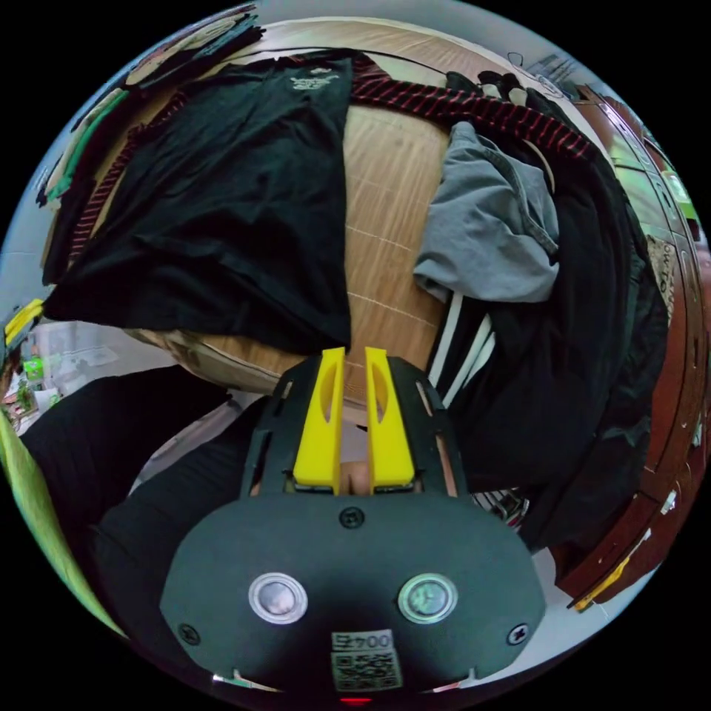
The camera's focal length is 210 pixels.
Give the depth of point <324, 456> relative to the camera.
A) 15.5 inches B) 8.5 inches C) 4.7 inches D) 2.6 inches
D
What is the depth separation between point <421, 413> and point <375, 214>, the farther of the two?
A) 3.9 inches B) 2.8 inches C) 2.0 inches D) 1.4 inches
A
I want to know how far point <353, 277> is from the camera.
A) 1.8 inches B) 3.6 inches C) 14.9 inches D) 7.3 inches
D
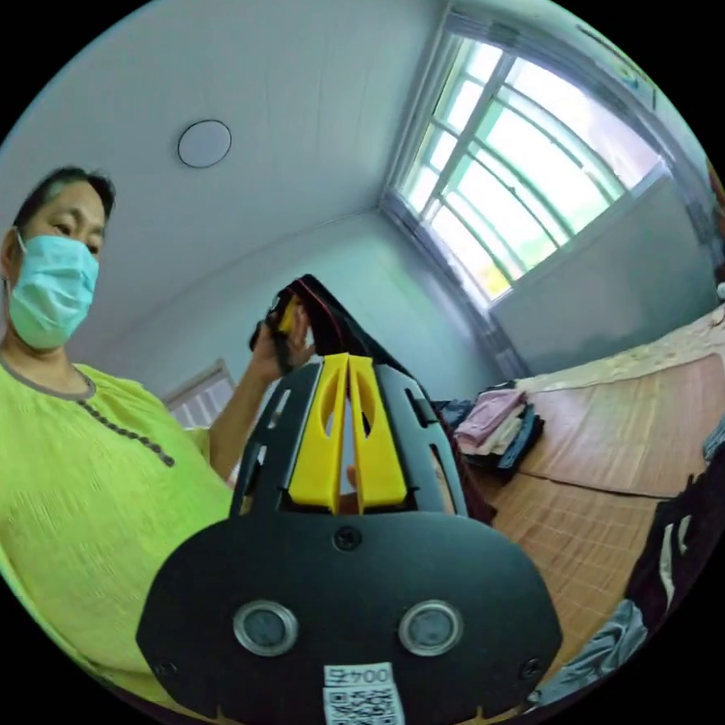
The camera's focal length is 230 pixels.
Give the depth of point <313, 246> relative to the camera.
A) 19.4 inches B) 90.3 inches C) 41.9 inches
B
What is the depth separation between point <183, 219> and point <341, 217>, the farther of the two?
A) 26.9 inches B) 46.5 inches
B
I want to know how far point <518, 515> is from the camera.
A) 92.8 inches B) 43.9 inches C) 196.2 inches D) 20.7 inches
D
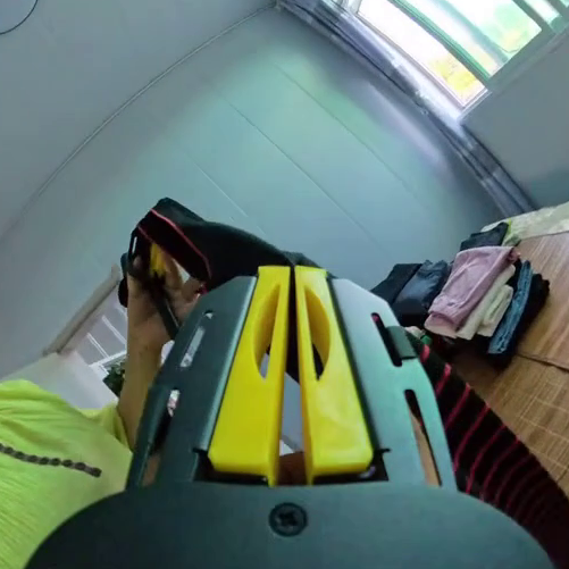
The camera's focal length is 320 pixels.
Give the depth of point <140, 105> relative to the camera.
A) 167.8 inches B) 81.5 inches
B
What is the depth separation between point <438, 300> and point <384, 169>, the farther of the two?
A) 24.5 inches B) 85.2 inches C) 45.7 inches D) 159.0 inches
C
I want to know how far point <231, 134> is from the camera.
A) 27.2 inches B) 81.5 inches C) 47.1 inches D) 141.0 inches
B
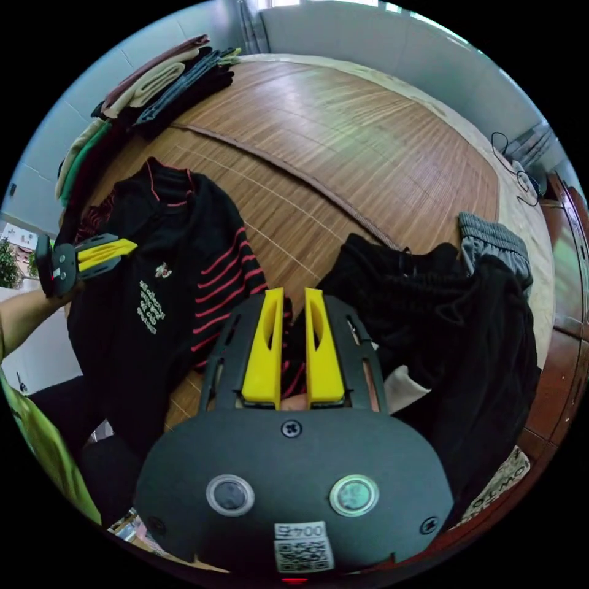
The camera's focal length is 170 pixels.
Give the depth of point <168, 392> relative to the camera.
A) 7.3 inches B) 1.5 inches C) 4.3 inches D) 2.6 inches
A
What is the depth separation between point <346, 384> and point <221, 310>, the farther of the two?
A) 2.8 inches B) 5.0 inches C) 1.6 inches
B
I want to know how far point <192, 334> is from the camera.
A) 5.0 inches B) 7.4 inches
B
